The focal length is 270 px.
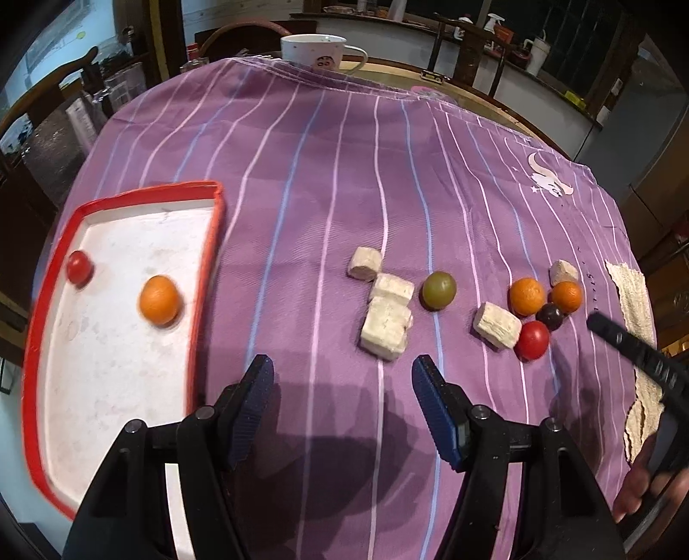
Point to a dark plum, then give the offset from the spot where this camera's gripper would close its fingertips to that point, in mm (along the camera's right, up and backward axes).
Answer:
[550,315], offset (185, 12, -52)

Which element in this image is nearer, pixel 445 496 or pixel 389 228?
pixel 445 496

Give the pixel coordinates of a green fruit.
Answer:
(439, 290)

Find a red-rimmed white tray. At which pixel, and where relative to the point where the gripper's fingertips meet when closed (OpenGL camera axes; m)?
(211, 241), offset (-0.091, 0.068, -0.033)

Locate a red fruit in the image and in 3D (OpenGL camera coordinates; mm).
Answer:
[533,340], at (148, -40, -165)

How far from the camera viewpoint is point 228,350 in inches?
6.29

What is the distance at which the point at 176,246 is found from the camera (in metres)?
0.19

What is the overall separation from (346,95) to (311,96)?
0.187 feet

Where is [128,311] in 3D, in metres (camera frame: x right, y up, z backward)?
(-0.172, -0.017, -0.159)

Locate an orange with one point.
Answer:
(159,300)

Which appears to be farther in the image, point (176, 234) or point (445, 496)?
point (176, 234)

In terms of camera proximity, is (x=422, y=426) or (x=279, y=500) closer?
(x=279, y=500)

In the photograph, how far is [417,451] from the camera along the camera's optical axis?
5.66 inches

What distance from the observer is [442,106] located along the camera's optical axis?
0.36 metres

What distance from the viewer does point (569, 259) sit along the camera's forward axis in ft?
0.76

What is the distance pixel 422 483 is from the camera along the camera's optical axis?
133 millimetres

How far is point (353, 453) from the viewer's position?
0.461 feet

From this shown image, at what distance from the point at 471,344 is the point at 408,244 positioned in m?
0.09

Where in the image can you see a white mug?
(316, 51)

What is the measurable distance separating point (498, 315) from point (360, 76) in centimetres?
53.2

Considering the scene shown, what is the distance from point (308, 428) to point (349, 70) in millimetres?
487

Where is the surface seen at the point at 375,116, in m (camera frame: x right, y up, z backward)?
(0.045, 0.242, -0.310)

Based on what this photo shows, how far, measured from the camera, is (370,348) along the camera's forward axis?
159mm
